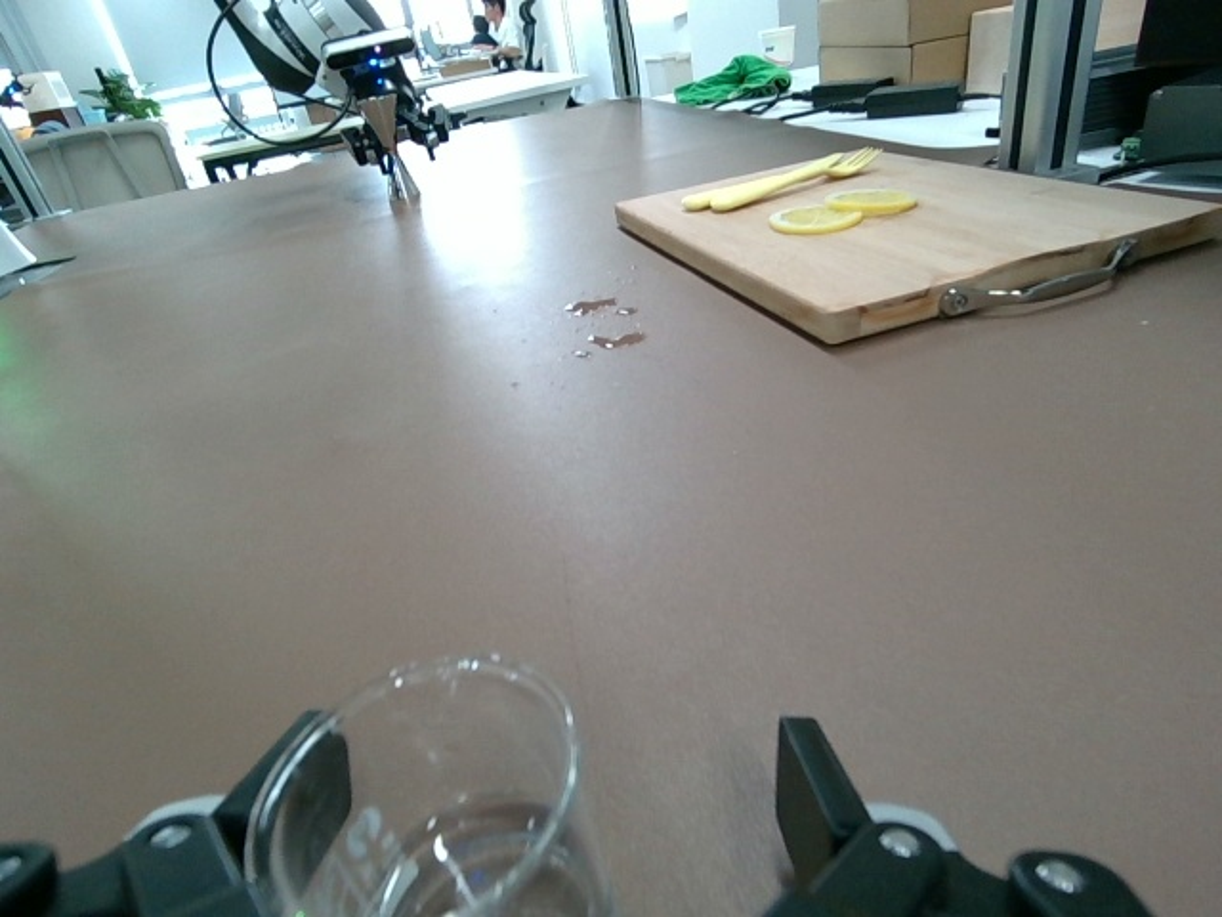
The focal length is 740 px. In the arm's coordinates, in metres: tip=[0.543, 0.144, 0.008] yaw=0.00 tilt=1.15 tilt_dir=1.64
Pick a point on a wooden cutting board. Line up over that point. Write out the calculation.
Wooden cutting board: pixel (986, 228)
Going straight down, the gripper lands at: (579, 770)
Gap right in the image ≈ 0.227 m
Gap up in the image ≈ 0.308 m
Image right, in the arm's axes = (cos(yaw), sin(yaw)) = (cos(0.00), sin(0.00)) = (1.000, 0.000)
Image up, in the arm's axes = (-sin(yaw), cos(yaw)) = (0.000, 1.000)
Move = gap right × image right + gap up × image up = 0.227 × (1.000, 0.000) + 0.308 × (0.000, 1.000) = (0.227, 0.308) m
Target = tip + move = (0.543, 0.144) + (0.227, 0.308) = (0.770, 0.452) m
Length of the move = √(0.227² + 0.308²) = 0.383 m
Lined up before moving (within 0.02 m)? 0.383 ≥ 0.02, so no
